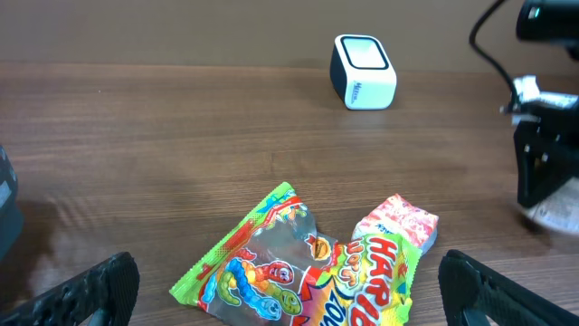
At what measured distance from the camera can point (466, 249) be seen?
296mm

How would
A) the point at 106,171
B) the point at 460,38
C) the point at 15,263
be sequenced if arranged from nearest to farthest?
1. the point at 15,263
2. the point at 106,171
3. the point at 460,38

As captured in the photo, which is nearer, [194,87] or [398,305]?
[398,305]

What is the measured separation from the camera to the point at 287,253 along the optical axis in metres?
0.235

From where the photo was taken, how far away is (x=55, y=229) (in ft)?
0.876

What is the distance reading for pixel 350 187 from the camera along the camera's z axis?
1.149 feet

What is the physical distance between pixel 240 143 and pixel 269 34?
10.82 inches

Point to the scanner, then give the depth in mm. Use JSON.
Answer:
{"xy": [364, 70], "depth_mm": 472}

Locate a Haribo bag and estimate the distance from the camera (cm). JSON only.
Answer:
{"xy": [298, 271], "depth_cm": 20.1}

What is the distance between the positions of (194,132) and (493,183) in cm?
40.5

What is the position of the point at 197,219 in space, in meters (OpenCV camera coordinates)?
(-0.093, 0.055, 0.292)

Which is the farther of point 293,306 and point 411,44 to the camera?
point 411,44

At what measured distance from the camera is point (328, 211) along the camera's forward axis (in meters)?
0.318

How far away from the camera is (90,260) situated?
0.812 feet

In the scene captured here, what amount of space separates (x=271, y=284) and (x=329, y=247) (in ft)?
0.237

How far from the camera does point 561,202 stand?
0.278 metres

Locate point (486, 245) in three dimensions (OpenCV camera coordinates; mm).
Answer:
(203, 85, 302)

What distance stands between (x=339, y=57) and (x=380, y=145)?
170 mm

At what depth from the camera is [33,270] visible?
0.777 feet
